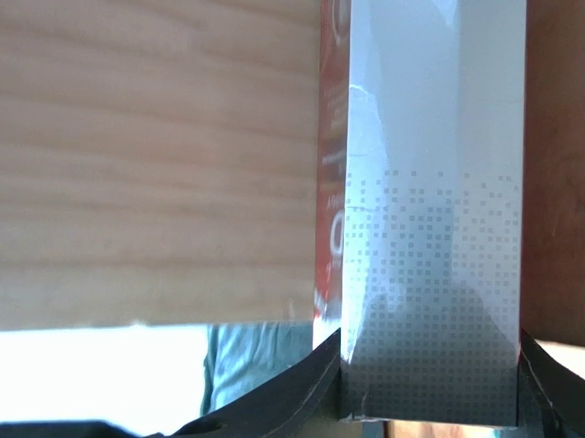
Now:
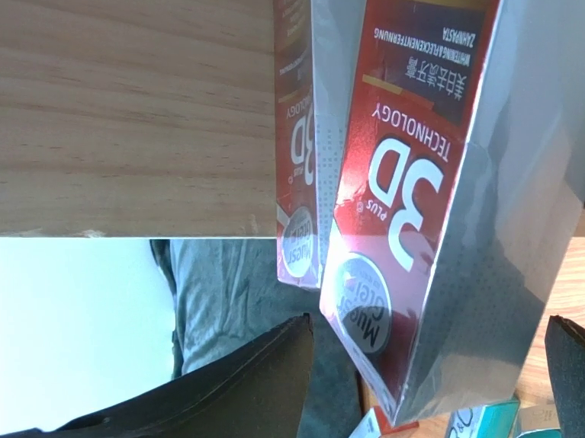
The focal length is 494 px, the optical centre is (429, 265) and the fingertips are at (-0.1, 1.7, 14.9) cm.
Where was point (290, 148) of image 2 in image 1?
[329, 238]
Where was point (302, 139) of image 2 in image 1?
[341, 232]
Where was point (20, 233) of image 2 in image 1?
[73, 325]
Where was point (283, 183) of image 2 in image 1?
[321, 270]
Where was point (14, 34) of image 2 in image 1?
[74, 138]
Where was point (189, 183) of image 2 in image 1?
[231, 273]
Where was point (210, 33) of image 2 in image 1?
[256, 123]
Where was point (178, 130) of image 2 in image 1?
[224, 221]
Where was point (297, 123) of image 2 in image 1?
[336, 216]
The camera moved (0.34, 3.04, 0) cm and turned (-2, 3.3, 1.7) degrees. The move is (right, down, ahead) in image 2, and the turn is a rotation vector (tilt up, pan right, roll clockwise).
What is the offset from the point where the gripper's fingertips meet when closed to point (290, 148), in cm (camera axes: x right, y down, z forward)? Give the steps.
In image 1: (329, 238)
Lens distortion: small
Corrected for the turn = (329, 238) rotated by (2, -3.3, -1.7) degrees = (298, 224)
Parallax in y = 224 - 148 = 76 px
Pixels from centre = 224 - 265 = -41 px
Depth = (focal length * move down - pixels from centre * move ahead) / parallax = (494 * 3.04 - (-41) * 0) / 76 = (1501.76 - 0) / 76 = 1501.76 / 76 = 19.8 cm
Right of the camera = (x - centre x) * depth / focal length = (290 - 429) * 19.8 / 494 = -5.6 cm
Down from the camera = (y - centre y) * depth / focal length = (148 - 265) * 19.8 / 494 = -4.7 cm
From the fingertips = (right, down, depth) - fingertips = (-5.6, -4.7, 19.8) - (-0.1, 1.7, 14.9) = (-5.5, -6.4, 4.9) cm
Between the fingers? no
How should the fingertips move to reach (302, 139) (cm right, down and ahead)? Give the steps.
In image 1: (341, 232)
Lens distortion: small
Corrected for the turn = (341, 232) rotated by (2, -3.3, -1.7) degrees = (310, 217)
Parallax in y = 217 - 139 = 78 px
Pixels from centre = 217 - 265 = -48 px
Depth = (focal length * move down - pixels from centre * move ahead) / parallax = (494 * 3.04 - (-48) * 0) / 78 = (1501.76 - 0) / 78 = 1501.76 / 78 = 19.3 cm
Right of the camera = (x - centre x) * depth / focal length = (302 - 429) * 19.3 / 494 = -5.0 cm
Down from the camera = (y - centre y) * depth / focal length = (139 - 265) * 19.3 / 494 = -4.9 cm
From the fingertips = (right, down, depth) - fingertips = (-5.0, -4.9, 19.3) - (-0.1, 1.7, 14.9) = (-4.9, -6.6, 4.4) cm
Between the fingers? no
